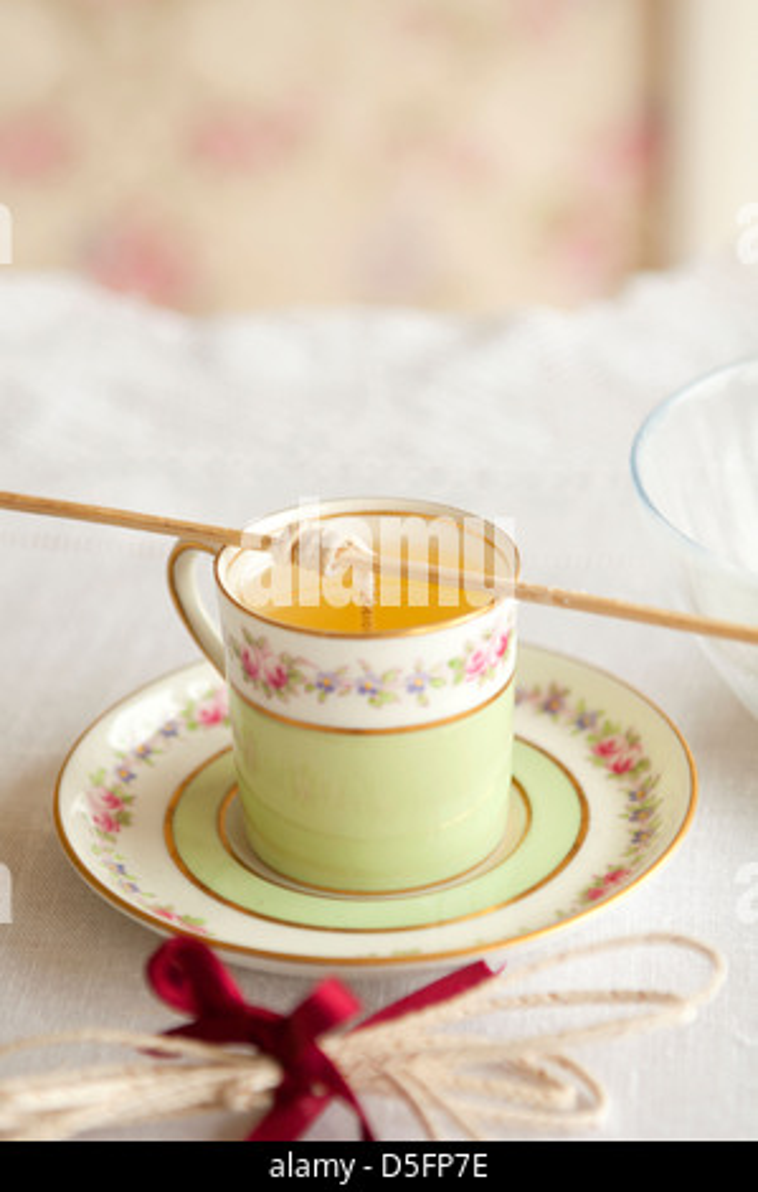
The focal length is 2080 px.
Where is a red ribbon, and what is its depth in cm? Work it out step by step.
Position in the image: (282, 1033)
Edges: (155, 992), (490, 977)
Span in pixels = sqrt((490 - 155)**2 + (992 - 977)**2) = 335 px
True span ~ 5.6 cm
Depth = focal length * true span / span in pixels = 2080 * 5.6 / 335 = 34.8 cm
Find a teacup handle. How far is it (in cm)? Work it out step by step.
Position in the image: (193, 599)
Edges: (178, 544), (224, 675)
Span in pixels = sqrt((224 - 178)**2 + (675 - 544)**2) = 139 px
True span ~ 2.9 cm
Depth = focal length * true span / span in pixels = 2080 * 2.9 / 139 = 43.4 cm
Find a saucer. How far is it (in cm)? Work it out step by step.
Position in the image: (275, 921)
Edges: (62, 840), (690, 815)
Span in pixels = sqrt((690 - 62)**2 + (840 - 815)**2) = 628 px
True span ~ 12.4 cm
Depth = focal length * true span / span in pixels = 2080 * 12.4 / 628 = 41.1 cm
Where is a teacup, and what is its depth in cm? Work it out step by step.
Position in the image: (363, 713)
Edges: (297, 511), (424, 886)
Span in pixels = sqrt((424 - 297)**2 + (886 - 511)**2) = 396 px
True span ~ 7.3 cm
Depth = focal length * true span / span in pixels = 2080 * 7.3 / 396 = 38.3 cm
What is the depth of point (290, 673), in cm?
37.9
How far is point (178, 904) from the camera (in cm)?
38.6
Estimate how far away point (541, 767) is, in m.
0.432
